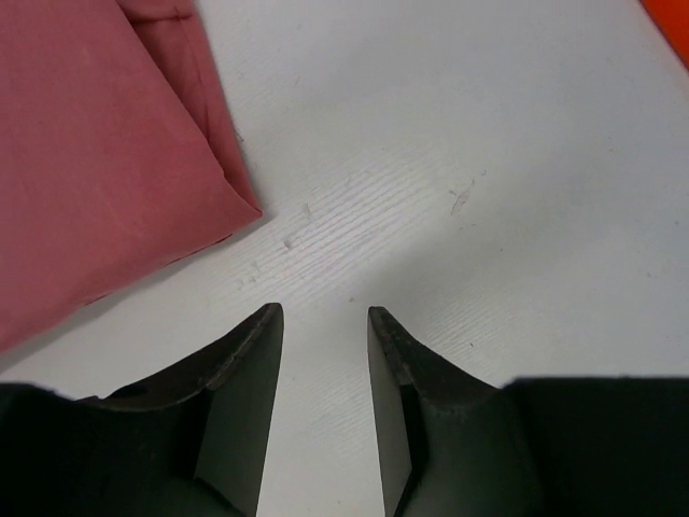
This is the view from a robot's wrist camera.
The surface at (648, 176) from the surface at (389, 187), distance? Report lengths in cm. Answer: 17.7 centimeters
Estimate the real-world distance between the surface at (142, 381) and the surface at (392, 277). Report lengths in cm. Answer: 23.8 centimeters
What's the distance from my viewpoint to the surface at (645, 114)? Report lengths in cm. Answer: 28.4 centimeters
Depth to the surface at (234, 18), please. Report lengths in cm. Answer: 31.0 centimeters
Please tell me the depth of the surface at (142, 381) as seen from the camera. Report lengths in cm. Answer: 8.2 centimeters
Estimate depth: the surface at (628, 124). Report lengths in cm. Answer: 28.5 centimeters
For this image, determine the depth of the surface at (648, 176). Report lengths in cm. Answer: 28.5 centimeters
